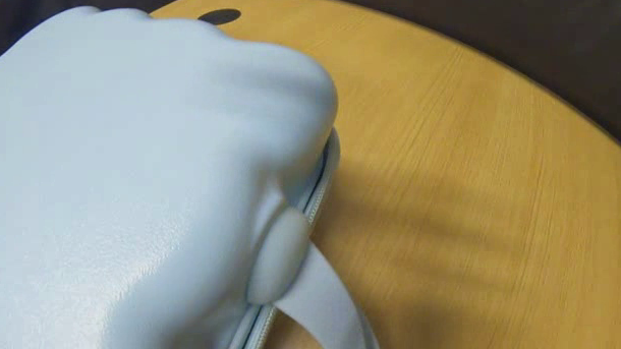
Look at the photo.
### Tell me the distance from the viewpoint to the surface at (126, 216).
8.3 centimetres

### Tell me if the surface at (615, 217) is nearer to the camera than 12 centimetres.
no

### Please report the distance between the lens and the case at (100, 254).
7.7 centimetres

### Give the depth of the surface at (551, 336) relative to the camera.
17.1 centimetres

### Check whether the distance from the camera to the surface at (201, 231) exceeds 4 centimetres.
yes

